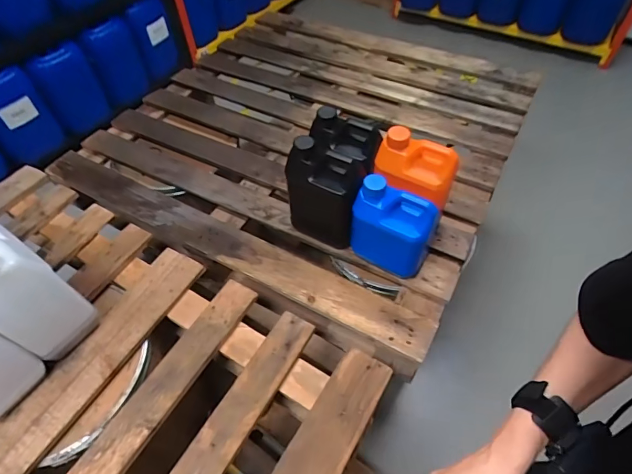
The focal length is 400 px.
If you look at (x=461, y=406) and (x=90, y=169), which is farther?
(x=461, y=406)

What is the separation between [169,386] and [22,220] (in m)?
0.63

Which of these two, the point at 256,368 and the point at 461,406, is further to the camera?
the point at 461,406

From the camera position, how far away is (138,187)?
1052mm

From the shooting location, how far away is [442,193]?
0.79m

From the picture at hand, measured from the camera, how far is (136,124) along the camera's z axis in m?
1.20

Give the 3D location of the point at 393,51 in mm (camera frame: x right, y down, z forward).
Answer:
(278, -667, 1421)

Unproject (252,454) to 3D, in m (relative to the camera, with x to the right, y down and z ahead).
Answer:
(-0.180, 0.618, 1.122)

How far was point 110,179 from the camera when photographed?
3.455 feet

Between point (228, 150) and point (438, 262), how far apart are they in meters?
0.66

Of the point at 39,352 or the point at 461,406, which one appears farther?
the point at 461,406

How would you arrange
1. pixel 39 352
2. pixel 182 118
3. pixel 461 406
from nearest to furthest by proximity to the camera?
1. pixel 39 352
2. pixel 182 118
3. pixel 461 406

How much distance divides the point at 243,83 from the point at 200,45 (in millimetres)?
1461

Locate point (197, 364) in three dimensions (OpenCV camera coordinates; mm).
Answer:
(-227, 246, 759)

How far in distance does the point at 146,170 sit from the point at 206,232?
304 mm

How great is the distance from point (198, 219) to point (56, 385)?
17.47 inches

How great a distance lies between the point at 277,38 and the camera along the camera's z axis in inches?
61.77

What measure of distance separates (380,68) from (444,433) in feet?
4.18

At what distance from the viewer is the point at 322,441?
2.193 ft

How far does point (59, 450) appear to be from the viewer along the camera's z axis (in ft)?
2.28

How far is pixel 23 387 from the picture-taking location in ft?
2.33

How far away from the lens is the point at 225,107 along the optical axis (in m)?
1.32

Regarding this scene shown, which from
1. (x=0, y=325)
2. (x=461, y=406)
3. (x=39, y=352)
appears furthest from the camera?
(x=461, y=406)
